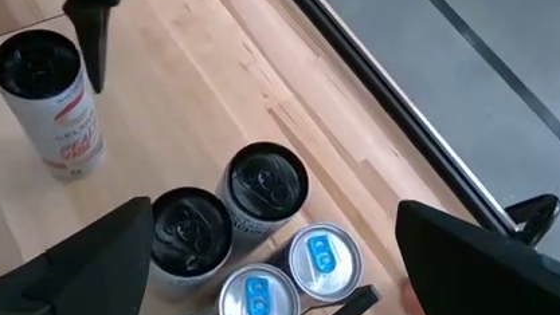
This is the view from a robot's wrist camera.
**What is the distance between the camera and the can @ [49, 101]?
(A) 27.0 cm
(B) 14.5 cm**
A

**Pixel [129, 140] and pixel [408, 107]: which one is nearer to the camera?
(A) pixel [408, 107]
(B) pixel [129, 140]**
B

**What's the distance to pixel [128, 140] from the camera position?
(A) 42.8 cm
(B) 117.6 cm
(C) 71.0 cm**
A

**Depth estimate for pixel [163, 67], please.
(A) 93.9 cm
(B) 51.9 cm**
B

